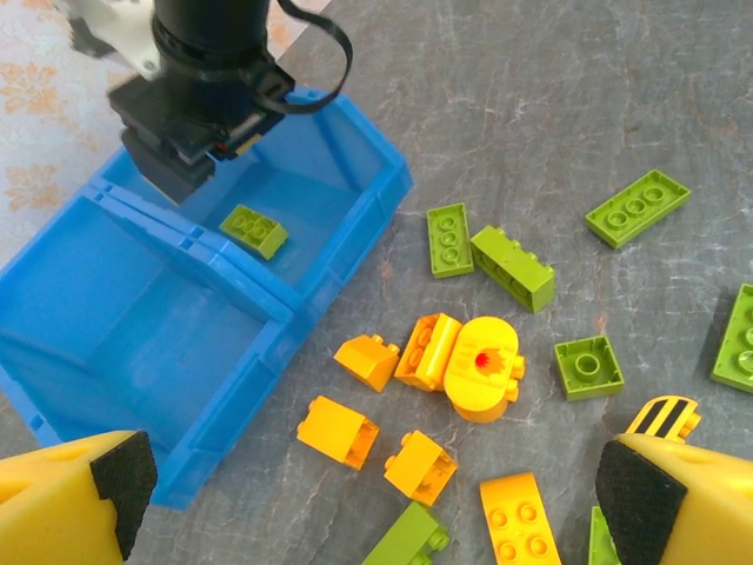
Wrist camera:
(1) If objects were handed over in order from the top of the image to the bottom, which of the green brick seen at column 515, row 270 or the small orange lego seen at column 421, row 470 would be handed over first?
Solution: The green brick
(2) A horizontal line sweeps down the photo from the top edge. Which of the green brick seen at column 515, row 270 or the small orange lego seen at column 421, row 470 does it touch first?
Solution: The green brick
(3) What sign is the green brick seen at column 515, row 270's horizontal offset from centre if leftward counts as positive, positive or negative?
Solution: Negative
